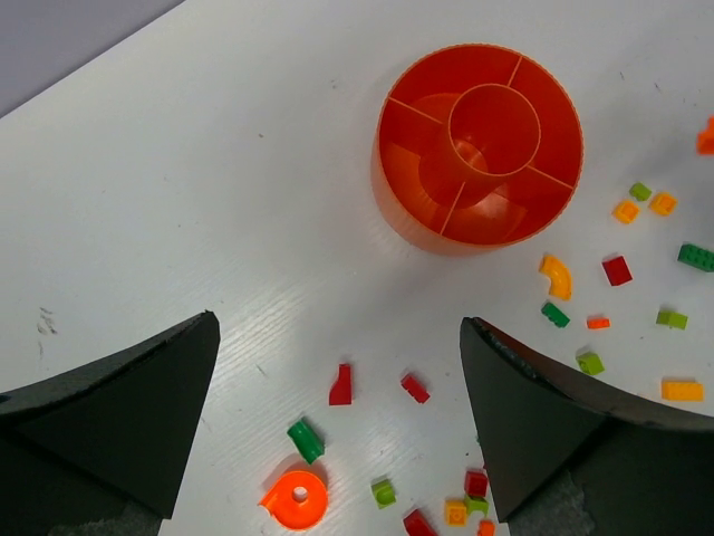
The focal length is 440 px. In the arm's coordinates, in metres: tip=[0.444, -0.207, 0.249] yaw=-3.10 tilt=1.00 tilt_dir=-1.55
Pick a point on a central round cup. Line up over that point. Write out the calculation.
Central round cup: at (497, 124)
Where the gripper would land: (338, 323)
Gap right in the picture: about 0.114 m
Gap up in the picture: about 0.148 m
Picture right, in the arm's axes = (cos(yaw), sin(yaw)) = (cos(-3.10), sin(-3.10)) = (-0.999, -0.042)
Picture up, in the arm's axes = (-sin(yaw), cos(yaw)) = (0.042, -0.999)
Move = gap right * picture right + gap up * picture up = 0.114 * (-0.999, -0.042) + 0.148 * (0.042, -0.999) = (-0.108, -0.153) m
Target = tip + move = (0.444, -0.207) + (-0.108, -0.153) = (0.336, -0.360) m
Distance to move = sqrt((-0.108)^2 + (-0.153)^2) = 0.187 m
Lined up to begin with (within 0.02 m)? 0.187 >= 0.02, so no
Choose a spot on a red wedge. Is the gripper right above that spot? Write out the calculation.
Red wedge: at (343, 385)
Where the gripper would land: (338, 323)
Gap right in the picture: about 0.005 m
Gap up in the picture: about -0.051 m
Picture right, in the arm's axes = (cos(yaw), sin(yaw)) = (cos(-3.10), sin(-3.10)) = (-0.999, -0.042)
Picture up, in the arm's axes = (-sin(yaw), cos(yaw)) = (0.042, -0.999)
Move = gap right * picture right + gap up * picture up = 0.005 * (-0.999, -0.042) + (-0.051) * (0.042, -0.999) = (-0.007, 0.051) m
Target = tip + move = (0.444, -0.207) + (-0.007, 0.051) = (0.437, -0.156) m
Distance to move = sqrt((-0.007)^2 + 0.051^2) = 0.051 m
Lined up (within 0.02 m)? 0.051 >= 0.02, so no
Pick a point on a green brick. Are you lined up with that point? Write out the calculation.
Green brick: at (304, 439)
Where the gripper would land: (338, 323)
Gap right in the picture: about -0.027 m
Gap up in the picture: about -0.095 m
Picture right, in the arm's axes = (cos(yaw), sin(yaw)) = (cos(-3.10), sin(-3.10)) = (-0.999, -0.042)
Picture up, in the arm's axes = (-sin(yaw), cos(yaw)) = (0.042, -0.999)
Move = gap right * picture right + gap up * picture up = -0.027 * (-0.999, -0.042) + (-0.095) * (0.042, -0.999) = (0.023, 0.096) m
Target = tip + move = (0.444, -0.207) + (0.023, 0.096) = (0.467, -0.111) m
Distance to move = sqrt(0.023^2 + 0.096^2) = 0.099 m
Lined up (within 0.02 m)? 0.099 >= 0.02, so no
